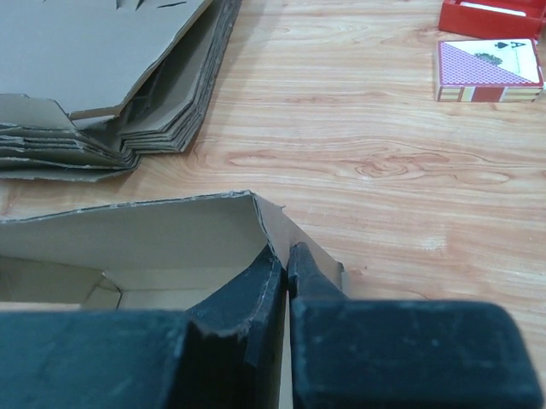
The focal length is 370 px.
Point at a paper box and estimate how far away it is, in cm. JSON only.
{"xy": [486, 70], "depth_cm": 34.4}
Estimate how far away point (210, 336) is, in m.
0.042
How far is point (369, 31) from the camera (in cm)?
42.6
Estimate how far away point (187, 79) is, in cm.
38.7
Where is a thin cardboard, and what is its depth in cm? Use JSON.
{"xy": [145, 255], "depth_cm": 22.7}
